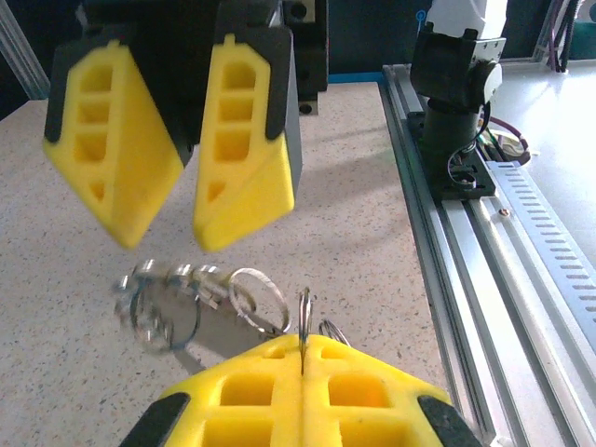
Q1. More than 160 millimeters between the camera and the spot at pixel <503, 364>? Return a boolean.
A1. true

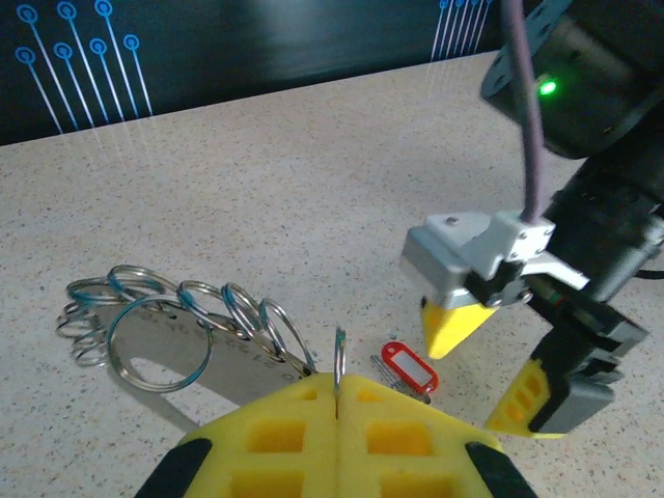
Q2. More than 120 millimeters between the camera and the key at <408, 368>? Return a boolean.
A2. true

